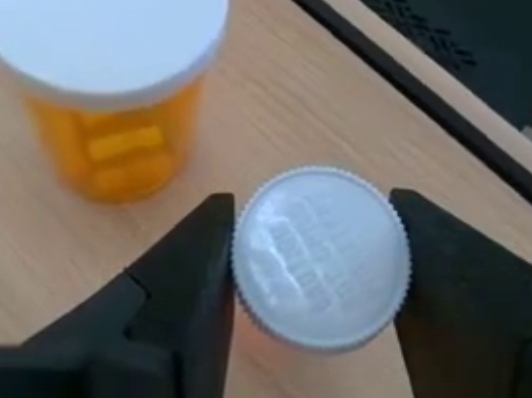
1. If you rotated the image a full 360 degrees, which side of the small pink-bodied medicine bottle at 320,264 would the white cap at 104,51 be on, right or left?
left
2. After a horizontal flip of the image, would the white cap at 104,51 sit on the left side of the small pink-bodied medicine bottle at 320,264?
no
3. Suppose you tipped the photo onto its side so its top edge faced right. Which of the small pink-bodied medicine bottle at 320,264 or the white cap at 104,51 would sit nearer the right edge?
the white cap
